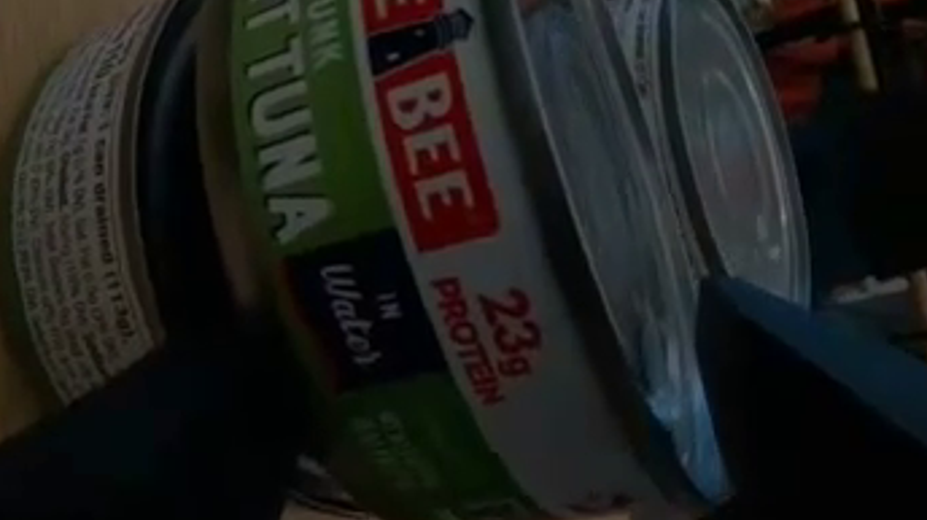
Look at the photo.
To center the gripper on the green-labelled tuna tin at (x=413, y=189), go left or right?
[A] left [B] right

A

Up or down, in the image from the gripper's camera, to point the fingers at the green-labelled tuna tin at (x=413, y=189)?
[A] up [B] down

A

